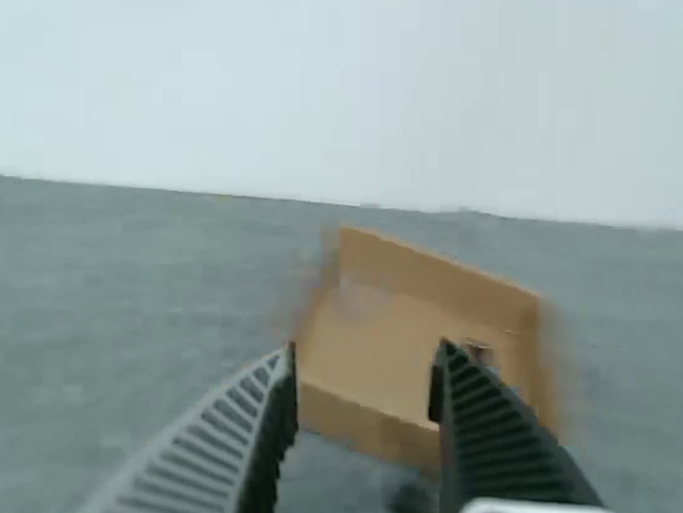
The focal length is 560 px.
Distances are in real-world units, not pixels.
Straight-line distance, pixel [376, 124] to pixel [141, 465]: 19 in.
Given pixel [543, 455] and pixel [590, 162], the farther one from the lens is pixel [590, 162].
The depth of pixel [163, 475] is 3 in.
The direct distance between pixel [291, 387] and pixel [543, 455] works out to 2 in.
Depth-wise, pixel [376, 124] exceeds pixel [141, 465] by 18 in.
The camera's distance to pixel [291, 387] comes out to 5 in.
